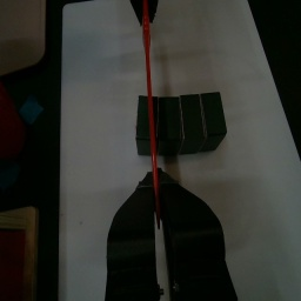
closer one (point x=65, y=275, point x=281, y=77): point x=65, y=275
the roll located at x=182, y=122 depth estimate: 154 millimetres
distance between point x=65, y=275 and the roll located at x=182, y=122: 141 millimetres
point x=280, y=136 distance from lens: 182 millimetres
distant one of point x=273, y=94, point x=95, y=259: point x=273, y=94
